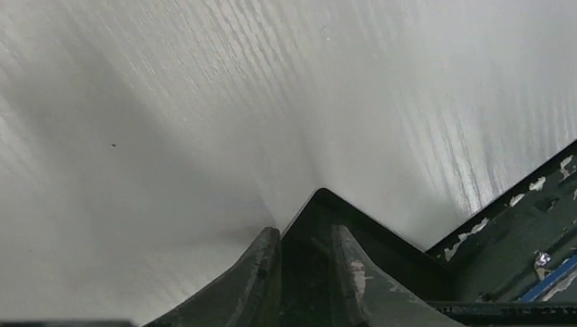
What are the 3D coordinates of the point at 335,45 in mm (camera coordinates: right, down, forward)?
(14, -34, 137)

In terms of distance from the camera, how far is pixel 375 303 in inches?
3.26

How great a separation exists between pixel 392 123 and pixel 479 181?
0.05 metres

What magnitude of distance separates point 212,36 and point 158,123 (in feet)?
0.09

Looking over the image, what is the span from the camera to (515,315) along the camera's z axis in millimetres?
132

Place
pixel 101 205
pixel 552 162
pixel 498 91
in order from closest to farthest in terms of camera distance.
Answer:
pixel 101 205
pixel 498 91
pixel 552 162

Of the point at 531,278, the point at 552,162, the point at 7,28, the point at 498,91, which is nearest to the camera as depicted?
the point at 7,28

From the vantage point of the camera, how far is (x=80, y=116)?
0.12 m

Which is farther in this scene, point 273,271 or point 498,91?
point 498,91

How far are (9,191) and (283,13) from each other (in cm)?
8.2

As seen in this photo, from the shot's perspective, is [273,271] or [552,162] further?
[552,162]

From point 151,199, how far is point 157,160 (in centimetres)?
1.2

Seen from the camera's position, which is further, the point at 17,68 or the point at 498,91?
the point at 498,91

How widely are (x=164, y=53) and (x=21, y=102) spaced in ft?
0.11

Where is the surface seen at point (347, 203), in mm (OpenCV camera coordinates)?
(20, 14, 159)

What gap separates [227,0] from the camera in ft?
0.40

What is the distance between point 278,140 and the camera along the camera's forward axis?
140mm

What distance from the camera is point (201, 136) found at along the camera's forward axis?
5.14 inches

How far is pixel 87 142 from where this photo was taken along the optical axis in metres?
0.12

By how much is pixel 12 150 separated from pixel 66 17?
0.111ft

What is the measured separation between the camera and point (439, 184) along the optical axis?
0.569 feet

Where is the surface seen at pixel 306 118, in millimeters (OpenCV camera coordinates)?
(6, -13, 141)

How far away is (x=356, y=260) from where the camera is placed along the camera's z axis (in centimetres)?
10.8
